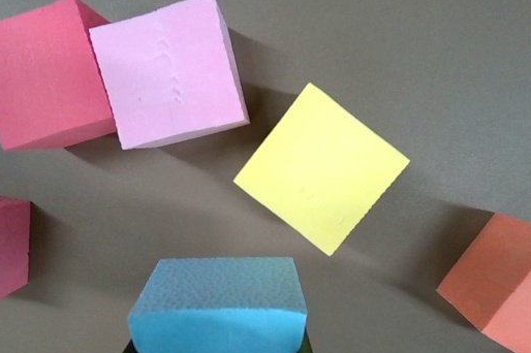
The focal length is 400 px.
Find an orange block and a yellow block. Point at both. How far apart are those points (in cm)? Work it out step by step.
Orange block: at (518, 289), depth ~ 19.7 cm
Yellow block: at (321, 168), depth ~ 19.3 cm
Gap in the image plane ~ 11.5 cm
Depth gap = 19.7 - 19.3 = 0.4 cm
Straight-line distance = sqrt(gap in the image plane**2 + depth gap**2) = sqrt(11.5**2 + 0.4**2) = 11.5 cm
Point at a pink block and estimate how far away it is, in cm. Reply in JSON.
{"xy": [169, 69], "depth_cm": 19.1}
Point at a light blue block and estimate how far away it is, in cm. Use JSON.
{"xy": [219, 314], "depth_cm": 12.5}
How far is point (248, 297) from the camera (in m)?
0.13
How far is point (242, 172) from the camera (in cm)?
19.6
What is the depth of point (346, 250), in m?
0.26
